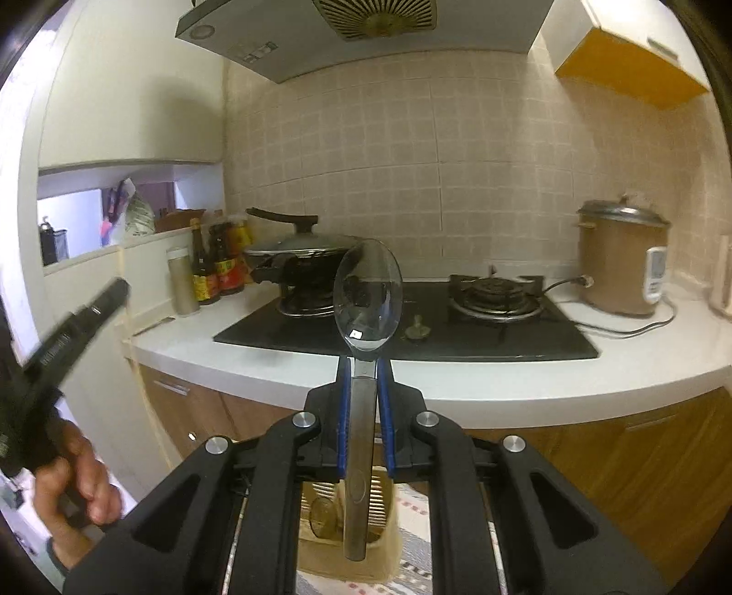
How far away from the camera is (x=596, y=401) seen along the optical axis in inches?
10.21

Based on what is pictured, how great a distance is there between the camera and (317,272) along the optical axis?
22.76 inches

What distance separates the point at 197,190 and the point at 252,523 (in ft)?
4.166

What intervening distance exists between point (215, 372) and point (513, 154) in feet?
3.050

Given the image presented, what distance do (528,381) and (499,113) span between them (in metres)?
0.769

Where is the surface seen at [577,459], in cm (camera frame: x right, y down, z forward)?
(35.8, 27.4, 31.4)

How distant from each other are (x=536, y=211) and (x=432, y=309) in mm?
492

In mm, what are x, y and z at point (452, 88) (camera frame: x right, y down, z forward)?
(269, -642, 658)

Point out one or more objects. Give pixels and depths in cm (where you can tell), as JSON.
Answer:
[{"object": "slatted pale bamboo utensil holder", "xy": [380, 513]}, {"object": "black gas hob", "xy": [458, 330], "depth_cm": 47.8}, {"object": "lidded dark wok", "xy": [302, 256], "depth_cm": 51.3}, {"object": "shiny steel spoon", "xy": [366, 311], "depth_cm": 13.5}, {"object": "striped cloth", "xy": [412, 563]}, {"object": "white kitchen counter", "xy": [526, 371], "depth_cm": 33.8}]

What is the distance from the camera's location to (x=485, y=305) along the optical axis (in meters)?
0.541

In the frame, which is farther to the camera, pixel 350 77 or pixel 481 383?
pixel 350 77

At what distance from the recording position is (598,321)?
42.6 cm

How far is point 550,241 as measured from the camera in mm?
729

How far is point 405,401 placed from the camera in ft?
0.298

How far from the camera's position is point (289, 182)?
2.953 ft

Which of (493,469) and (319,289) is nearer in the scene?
(493,469)

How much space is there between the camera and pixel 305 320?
59.1cm

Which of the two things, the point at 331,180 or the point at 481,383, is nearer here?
the point at 481,383
